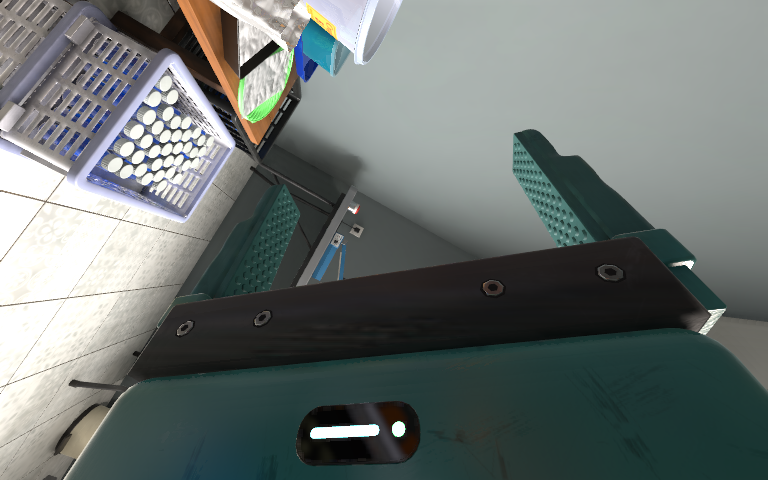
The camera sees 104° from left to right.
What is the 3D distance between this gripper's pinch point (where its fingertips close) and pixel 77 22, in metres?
0.778

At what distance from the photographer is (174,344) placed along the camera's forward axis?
69mm

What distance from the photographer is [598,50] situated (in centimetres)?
64.6

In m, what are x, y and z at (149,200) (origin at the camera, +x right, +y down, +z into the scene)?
(-0.683, -0.115, 0.874)

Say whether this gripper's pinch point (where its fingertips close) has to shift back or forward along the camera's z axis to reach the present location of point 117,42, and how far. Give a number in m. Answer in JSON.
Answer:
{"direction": "forward", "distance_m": 0.424}

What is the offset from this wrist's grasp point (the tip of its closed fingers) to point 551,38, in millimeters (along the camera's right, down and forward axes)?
(367, -417, 518)

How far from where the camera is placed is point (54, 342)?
1.164 metres

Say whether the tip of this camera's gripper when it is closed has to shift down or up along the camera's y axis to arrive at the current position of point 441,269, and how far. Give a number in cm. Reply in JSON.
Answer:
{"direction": "down", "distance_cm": 3.8}

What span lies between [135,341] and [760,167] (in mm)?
2768

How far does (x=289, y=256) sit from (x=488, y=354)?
2301 mm

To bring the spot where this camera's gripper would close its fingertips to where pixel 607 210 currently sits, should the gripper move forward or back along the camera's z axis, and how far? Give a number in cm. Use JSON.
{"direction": "back", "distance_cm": 6.6}

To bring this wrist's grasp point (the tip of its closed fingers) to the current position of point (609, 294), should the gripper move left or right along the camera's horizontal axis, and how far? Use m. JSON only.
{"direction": "right", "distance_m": 0.033}

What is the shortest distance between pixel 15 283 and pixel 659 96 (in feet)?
5.815

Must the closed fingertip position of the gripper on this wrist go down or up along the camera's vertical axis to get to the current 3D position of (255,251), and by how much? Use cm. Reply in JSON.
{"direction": "down", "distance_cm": 3.6}

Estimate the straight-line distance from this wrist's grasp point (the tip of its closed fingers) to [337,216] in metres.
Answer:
1.562

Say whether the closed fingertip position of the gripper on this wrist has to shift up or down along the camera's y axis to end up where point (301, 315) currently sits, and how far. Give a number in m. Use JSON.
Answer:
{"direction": "down", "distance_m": 0.048}

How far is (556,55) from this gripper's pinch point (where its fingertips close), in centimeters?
78.3

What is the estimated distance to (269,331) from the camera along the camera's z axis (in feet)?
0.212

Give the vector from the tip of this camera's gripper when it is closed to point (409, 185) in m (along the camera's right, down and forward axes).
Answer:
(0.148, -0.297, 1.655)

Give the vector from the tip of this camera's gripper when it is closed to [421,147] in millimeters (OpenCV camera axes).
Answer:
(162, -383, 1195)
